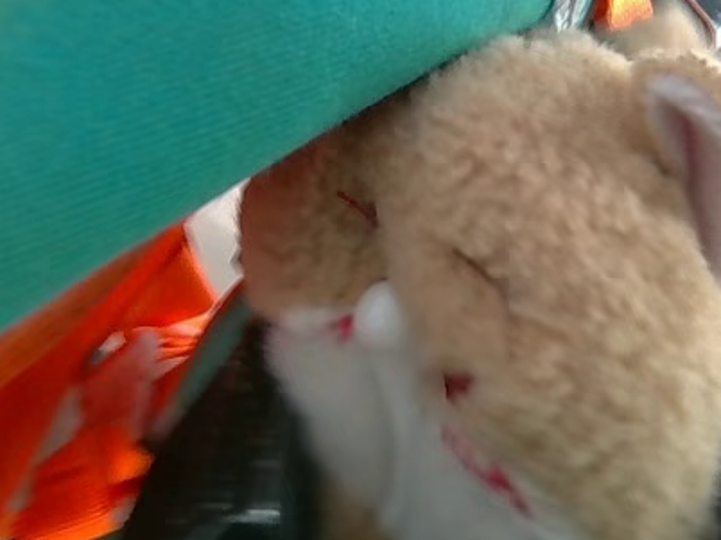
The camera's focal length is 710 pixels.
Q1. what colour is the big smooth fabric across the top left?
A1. teal green

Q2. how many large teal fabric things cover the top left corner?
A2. there's just one.

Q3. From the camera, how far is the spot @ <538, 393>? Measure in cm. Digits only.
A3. 5.6

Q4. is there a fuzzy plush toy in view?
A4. yes, there is

